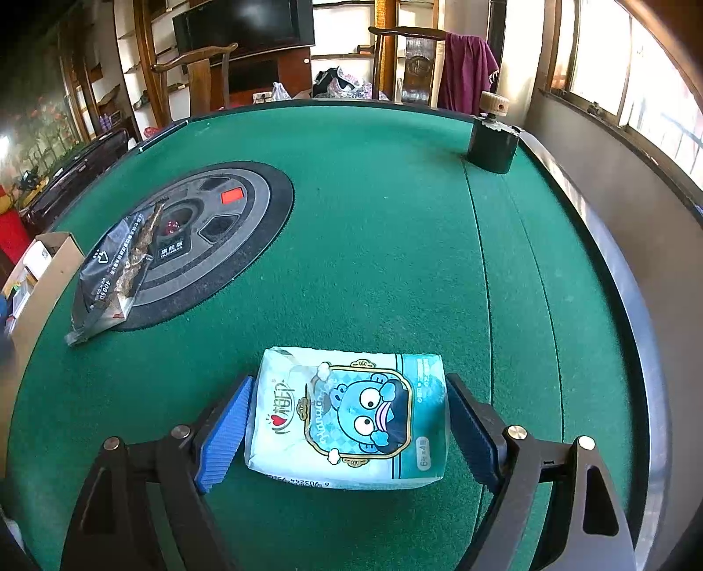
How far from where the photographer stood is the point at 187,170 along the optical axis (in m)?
0.282

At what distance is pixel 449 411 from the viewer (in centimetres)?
9.6

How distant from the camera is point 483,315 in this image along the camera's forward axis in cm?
14.5

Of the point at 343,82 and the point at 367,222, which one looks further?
the point at 343,82

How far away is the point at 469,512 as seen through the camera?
3.33 inches

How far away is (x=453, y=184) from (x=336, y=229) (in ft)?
0.439

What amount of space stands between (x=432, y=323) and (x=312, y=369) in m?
0.074

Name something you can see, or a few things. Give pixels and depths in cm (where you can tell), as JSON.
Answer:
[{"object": "wooden knob", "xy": [494, 104], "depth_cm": 20.2}, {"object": "box", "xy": [57, 245]}, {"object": "pale blue tissue pack", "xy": [351, 417], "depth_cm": 9.4}]

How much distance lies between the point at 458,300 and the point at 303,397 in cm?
10.6

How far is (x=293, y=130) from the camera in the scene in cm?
33.0

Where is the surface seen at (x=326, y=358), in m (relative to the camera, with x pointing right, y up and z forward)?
(-0.008, -0.021, 0.106)

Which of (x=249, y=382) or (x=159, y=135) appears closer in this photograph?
(x=249, y=382)

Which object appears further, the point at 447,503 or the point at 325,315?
the point at 325,315

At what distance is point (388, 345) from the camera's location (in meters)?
0.136

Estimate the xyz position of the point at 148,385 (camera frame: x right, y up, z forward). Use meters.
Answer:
(-0.116, -0.047, 0.121)

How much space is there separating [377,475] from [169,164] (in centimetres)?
45.4

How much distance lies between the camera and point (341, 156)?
0.265 metres

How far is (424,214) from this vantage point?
0.201m
